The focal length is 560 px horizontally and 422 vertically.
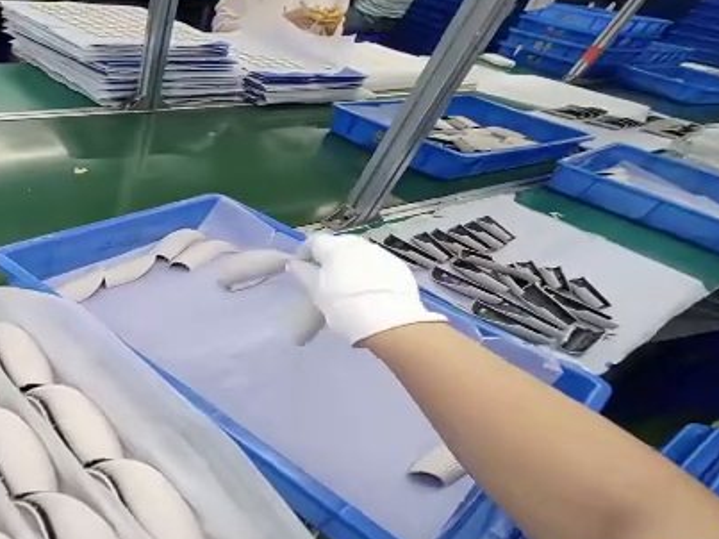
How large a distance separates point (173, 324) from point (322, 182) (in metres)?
1.51

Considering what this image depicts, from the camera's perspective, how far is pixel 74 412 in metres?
0.38

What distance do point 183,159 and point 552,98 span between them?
126.3cm

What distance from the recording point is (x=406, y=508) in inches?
20.19

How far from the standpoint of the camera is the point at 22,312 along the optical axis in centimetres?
44.3

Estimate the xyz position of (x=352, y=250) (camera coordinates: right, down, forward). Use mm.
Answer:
(-9, -21, 494)

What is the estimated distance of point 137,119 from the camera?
1.19 metres

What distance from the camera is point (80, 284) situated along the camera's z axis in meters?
0.57

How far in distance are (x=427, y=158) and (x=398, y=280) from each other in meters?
0.88

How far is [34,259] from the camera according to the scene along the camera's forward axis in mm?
527

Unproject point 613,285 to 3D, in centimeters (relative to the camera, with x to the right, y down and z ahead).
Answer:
(36.3, 4.1, 104.8)

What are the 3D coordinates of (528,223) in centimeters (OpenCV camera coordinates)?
(28.0, -10.4, 119.7)

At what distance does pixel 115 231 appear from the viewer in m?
0.64

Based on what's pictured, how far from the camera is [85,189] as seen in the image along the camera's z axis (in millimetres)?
1343

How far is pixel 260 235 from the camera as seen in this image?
2.465 ft

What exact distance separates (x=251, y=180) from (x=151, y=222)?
1271mm
